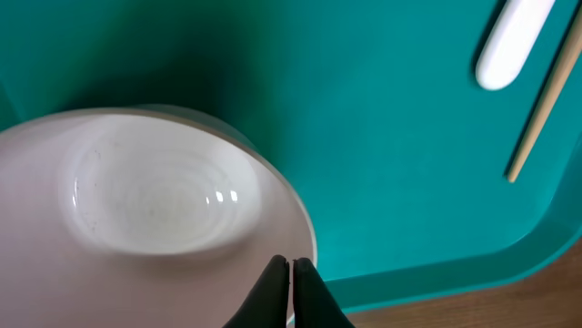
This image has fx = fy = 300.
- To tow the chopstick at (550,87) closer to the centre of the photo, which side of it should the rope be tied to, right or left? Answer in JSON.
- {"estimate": "left"}
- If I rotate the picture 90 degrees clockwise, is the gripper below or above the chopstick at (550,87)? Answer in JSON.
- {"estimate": "above"}
